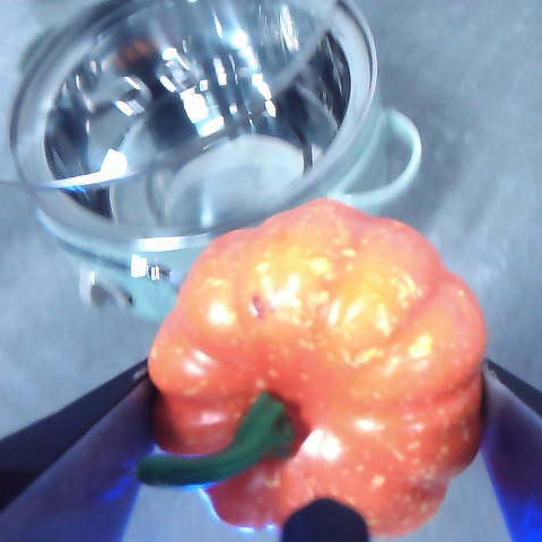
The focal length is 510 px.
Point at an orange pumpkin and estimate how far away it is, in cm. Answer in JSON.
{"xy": [324, 373], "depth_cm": 9.3}
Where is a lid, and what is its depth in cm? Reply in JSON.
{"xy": [140, 103], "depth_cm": 42.6}
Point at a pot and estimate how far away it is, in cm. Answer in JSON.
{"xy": [287, 168], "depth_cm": 42.3}
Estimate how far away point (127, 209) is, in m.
0.41
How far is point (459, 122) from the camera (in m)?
0.46
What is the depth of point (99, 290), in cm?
32.3
